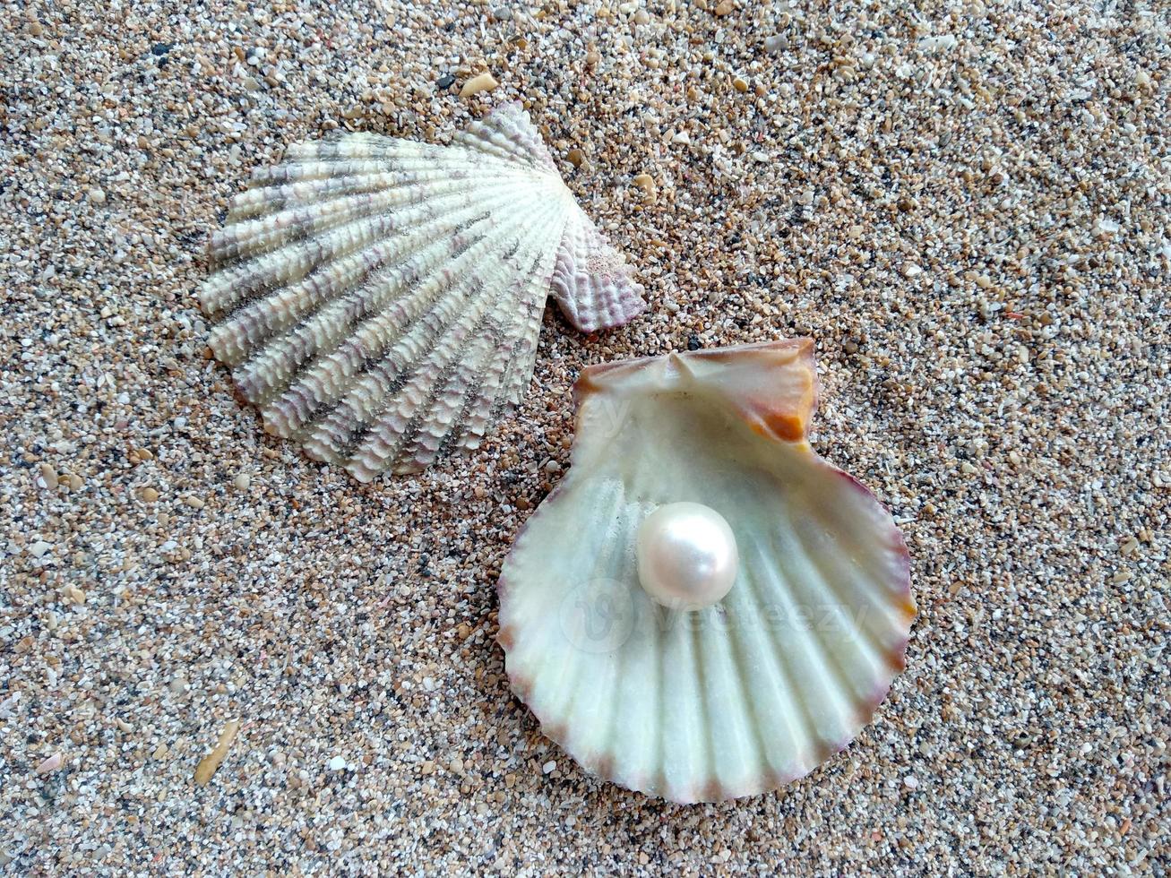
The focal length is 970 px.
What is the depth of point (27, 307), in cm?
9.2
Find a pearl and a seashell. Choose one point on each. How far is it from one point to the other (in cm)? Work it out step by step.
Pearl: pixel (686, 556), depth ≈ 8.7 cm
Seashell: pixel (693, 638), depth ≈ 9.6 cm
Gap in the image plane ≈ 0.9 cm
Depth gap = 9.6 − 8.7 = 0.9 cm
Total distance = √(gap in the image plane² + depth gap²) = √(0.9² + 0.9²) = 1.3 cm
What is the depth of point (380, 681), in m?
0.10
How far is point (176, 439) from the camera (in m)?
0.09
